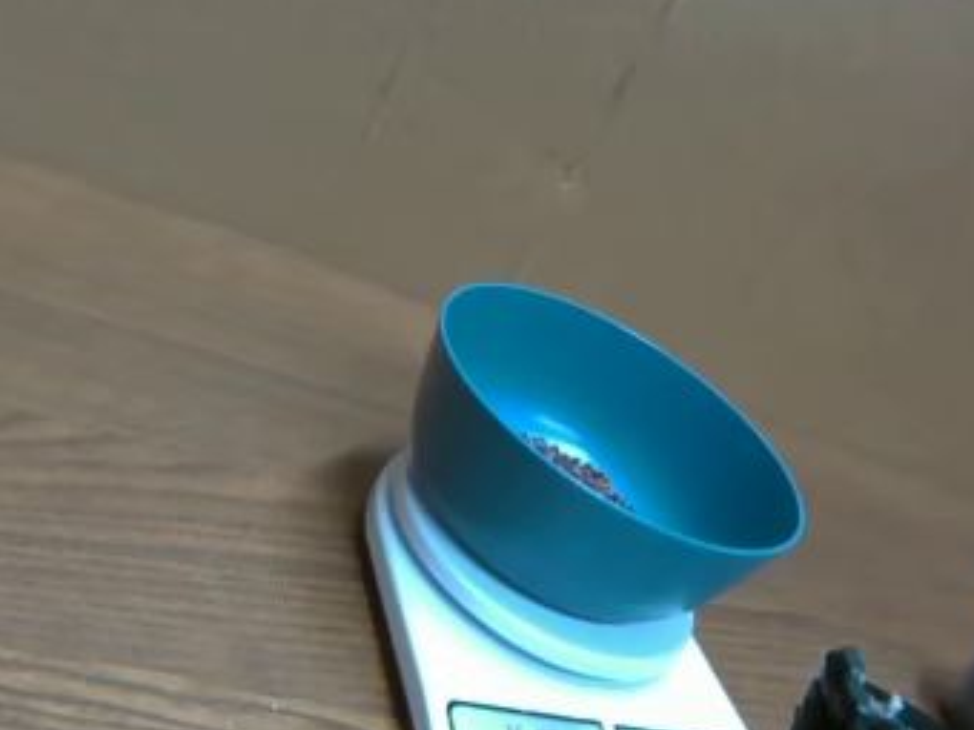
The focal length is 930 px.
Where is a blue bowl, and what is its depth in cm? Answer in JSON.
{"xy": [542, 373], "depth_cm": 45.5}
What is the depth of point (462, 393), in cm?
33.5
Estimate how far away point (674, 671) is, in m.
0.386
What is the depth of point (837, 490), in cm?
71.6
